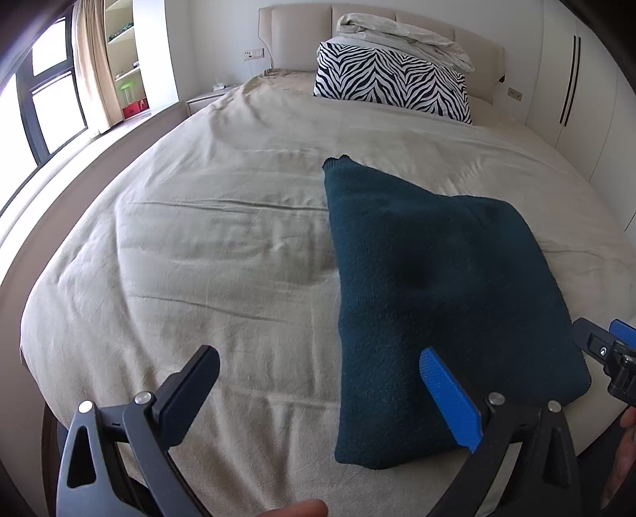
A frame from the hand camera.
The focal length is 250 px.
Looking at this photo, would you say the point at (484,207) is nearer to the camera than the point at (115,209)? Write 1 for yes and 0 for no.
1
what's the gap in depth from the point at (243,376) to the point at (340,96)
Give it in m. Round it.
The gap is 0.47 m.
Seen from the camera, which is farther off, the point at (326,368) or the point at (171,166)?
That would be the point at (171,166).
